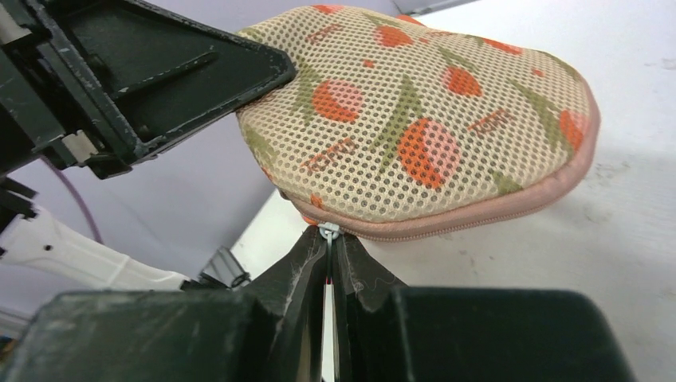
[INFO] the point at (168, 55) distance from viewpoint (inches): 6
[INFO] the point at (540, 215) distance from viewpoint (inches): 14
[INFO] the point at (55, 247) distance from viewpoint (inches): 15
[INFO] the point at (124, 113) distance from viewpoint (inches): 5
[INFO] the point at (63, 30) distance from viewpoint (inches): 5
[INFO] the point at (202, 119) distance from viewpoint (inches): 6
